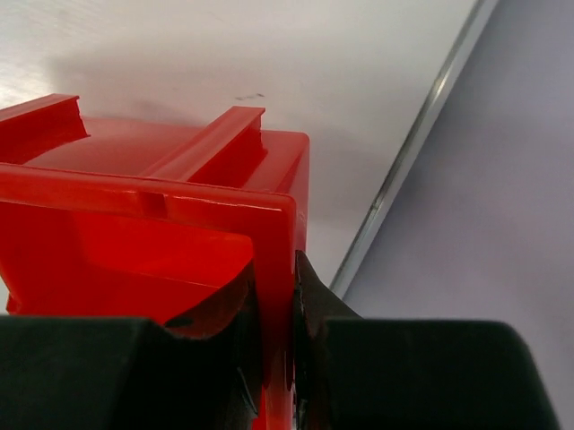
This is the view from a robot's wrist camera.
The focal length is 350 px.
Question: Of the two, the metal rail at (413, 142) and the point at (281, 57), which one is farther back?
a: the metal rail at (413, 142)
b: the point at (281, 57)
Answer: a

Question: Of the two, the point at (553, 165) and the point at (216, 279), which one is farther back?
a: the point at (553, 165)
b: the point at (216, 279)
Answer: a

Question: Of the two, the point at (427, 77) and the point at (132, 16), which one is farther back?
a: the point at (427, 77)
b: the point at (132, 16)
Answer: a

Question: For the log: distance between the metal rail at (413, 142) and the point at (281, 57)?
a: 24.6 centimetres
b: 5.9 centimetres
c: 2.9 centimetres
d: 12.1 centimetres
Answer: d

